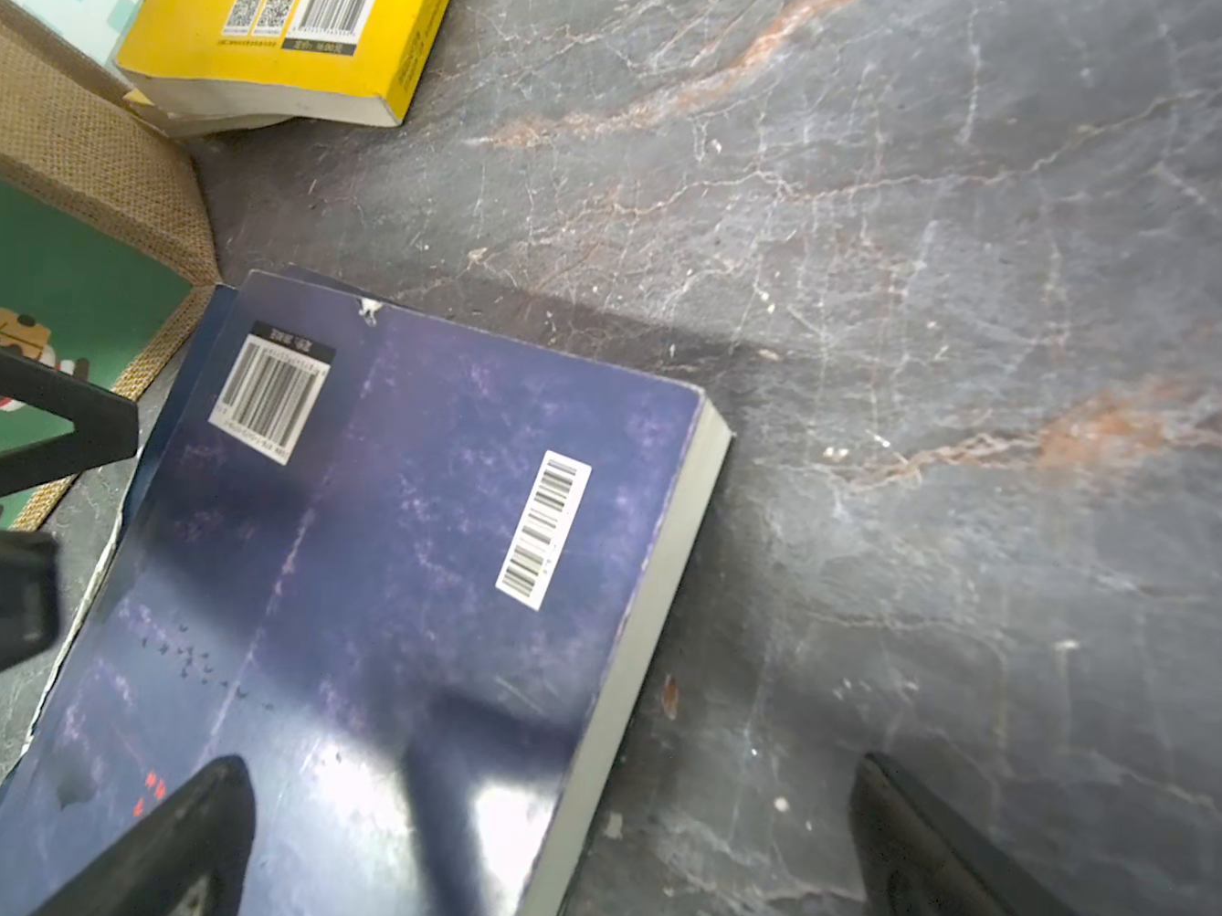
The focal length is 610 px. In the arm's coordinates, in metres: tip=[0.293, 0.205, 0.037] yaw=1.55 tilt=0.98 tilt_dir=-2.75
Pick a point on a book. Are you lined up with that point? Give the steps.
Book: at (286, 22)
Going straight down, the gripper lands at: (557, 804)
Offset right in the picture ≈ -0.114 m
Offset up in the picture ≈ 0.243 m
Picture right, in the arm's axes = (cos(yaw), sin(yaw)) = (cos(1.55), sin(1.55)) = (0.021, 1.000)
Picture up, in the arm's axes = (-sin(yaw), cos(yaw)) = (-1.000, 0.021)
Move = offset right × picture right + offset up × picture up = -0.114 × (0.021, 1.000) + 0.243 × (-1.000, 0.021) = (-0.245, -0.109) m
New position = tip + move = (0.293, 0.205) + (-0.245, -0.109) = (0.048, 0.096) m
Length of the move = √((-0.245)² + (-0.109)²) = 0.268 m
Lined up (within 0.02 m)? 0.268 ≥ 0.02, so no
